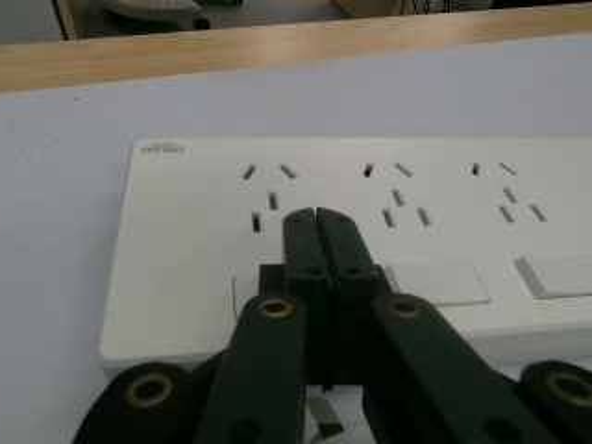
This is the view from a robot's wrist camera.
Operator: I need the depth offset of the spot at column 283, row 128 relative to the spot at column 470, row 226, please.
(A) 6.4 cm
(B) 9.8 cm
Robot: (A)
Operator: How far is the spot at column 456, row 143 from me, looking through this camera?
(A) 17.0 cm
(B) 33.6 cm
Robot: (A)
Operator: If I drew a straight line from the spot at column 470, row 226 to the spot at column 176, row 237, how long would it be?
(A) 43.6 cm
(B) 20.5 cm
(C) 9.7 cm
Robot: (C)
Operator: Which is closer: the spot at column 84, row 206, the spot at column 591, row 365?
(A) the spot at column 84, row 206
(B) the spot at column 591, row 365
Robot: (B)
